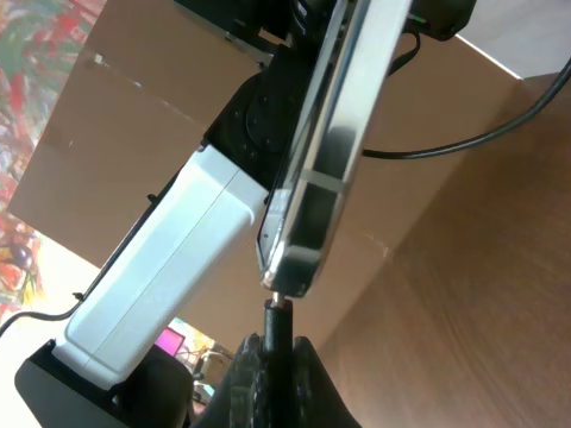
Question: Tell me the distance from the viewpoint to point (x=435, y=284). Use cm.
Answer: 60.0 cm from the camera.

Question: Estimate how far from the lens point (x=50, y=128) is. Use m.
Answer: I'd estimate 0.784 m.

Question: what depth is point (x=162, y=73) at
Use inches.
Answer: Maybe 29.9 in.

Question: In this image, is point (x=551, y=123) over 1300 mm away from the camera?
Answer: no

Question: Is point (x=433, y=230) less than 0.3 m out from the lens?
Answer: no

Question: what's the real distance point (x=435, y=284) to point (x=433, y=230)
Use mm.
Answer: Just about 136 mm.

